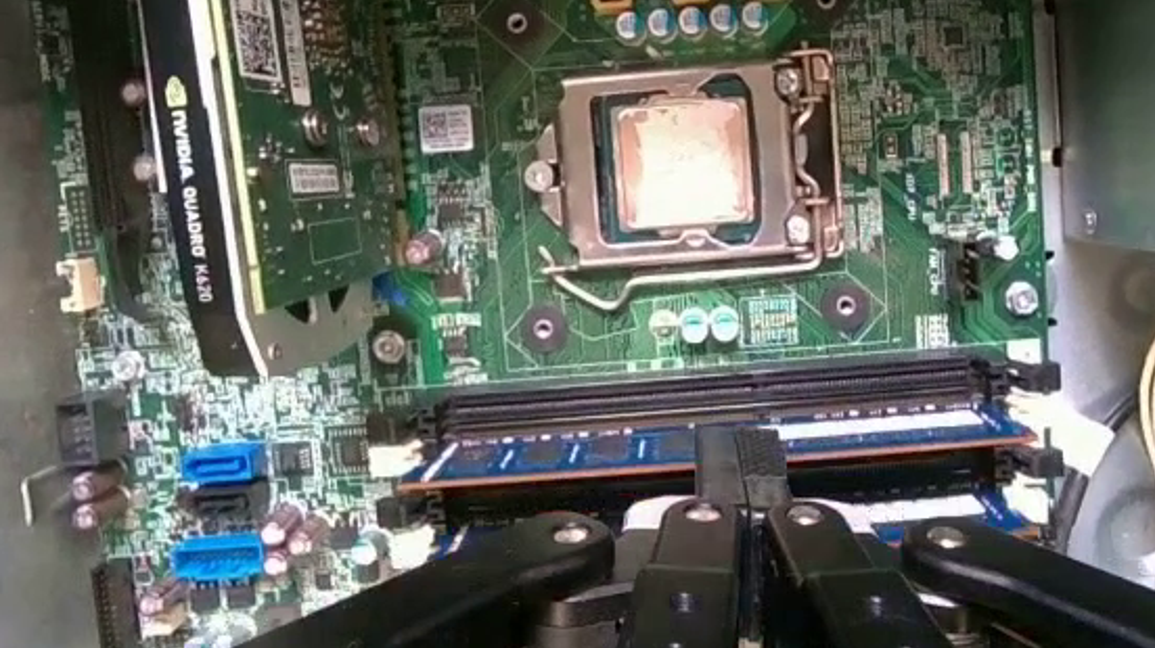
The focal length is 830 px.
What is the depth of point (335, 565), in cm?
21.1
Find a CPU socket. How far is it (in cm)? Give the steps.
Pixel: (704, 172)
Opposite edges: (540, 199), (838, 165)
Size in pixels = √((838 − 540)² + (199 − 165)²) = 300 px
Physical size ≈ 7.3 cm
Depth = focal length × physical size ÷ size in pixels = 830 × 7.3 ÷ 300 = 20.2 cm
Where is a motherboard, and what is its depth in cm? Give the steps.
Pixel: (607, 63)
Opposite edges: (57, 204), (1037, 150)
Size in pixels = √((1037 − 57)² + (204 − 150)²) = 981 px
Physical size ≈ 24.4 cm
Depth = focal length × physical size ÷ size in pixels = 830 × 24.4 ÷ 981 = 20.6 cm
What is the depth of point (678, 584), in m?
0.097
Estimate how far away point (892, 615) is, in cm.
8.9
